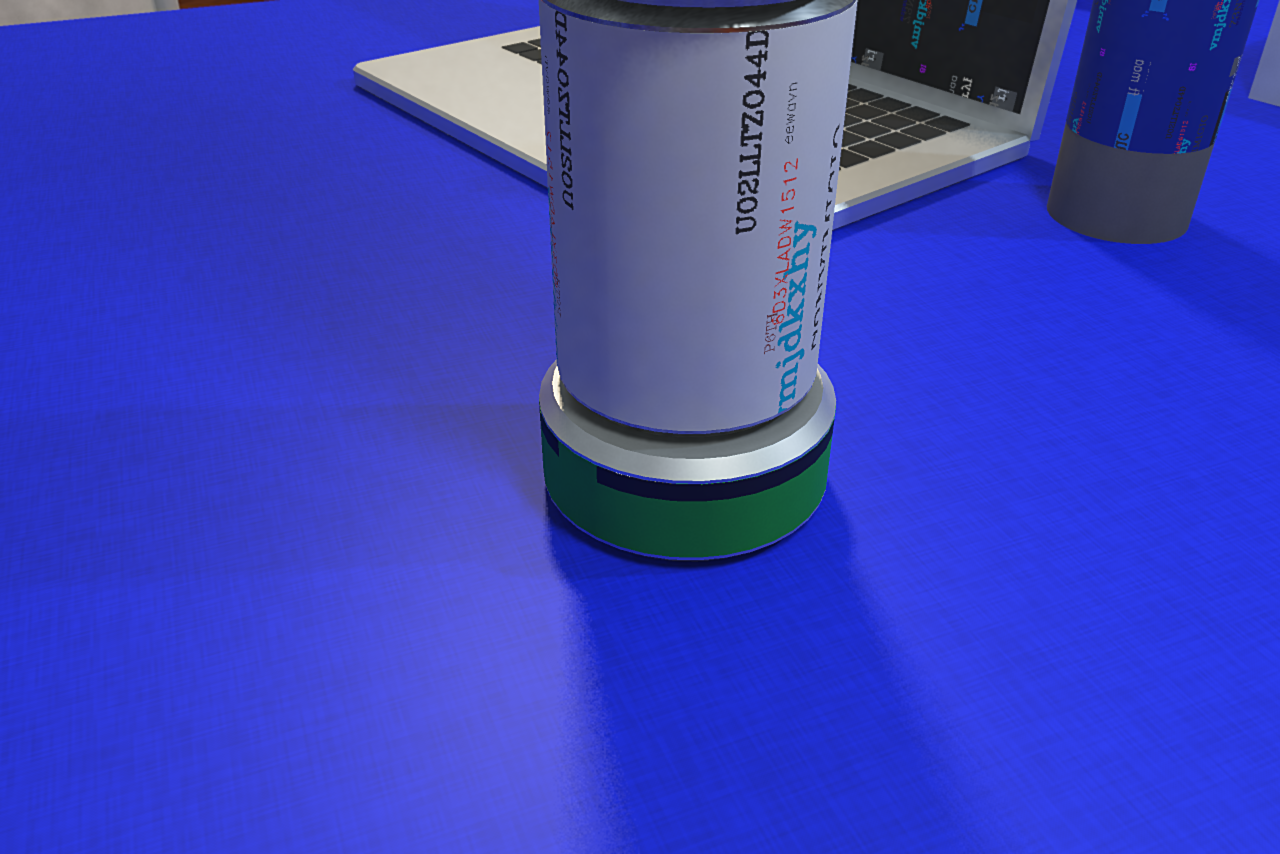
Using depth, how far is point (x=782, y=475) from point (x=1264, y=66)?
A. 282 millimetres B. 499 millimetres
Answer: B. 499 millimetres
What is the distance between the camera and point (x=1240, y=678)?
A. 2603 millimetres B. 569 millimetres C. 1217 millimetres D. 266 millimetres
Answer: D. 266 millimetres
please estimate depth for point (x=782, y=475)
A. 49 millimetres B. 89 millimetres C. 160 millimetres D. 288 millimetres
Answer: D. 288 millimetres
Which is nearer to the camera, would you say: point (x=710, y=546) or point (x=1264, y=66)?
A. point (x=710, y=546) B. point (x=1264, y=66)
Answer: A. point (x=710, y=546)
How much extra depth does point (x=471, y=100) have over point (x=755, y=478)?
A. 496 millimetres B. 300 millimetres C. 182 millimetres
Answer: B. 300 millimetres
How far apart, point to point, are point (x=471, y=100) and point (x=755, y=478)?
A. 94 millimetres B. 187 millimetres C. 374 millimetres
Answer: C. 374 millimetres
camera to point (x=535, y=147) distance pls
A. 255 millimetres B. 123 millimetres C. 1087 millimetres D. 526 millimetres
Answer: D. 526 millimetres
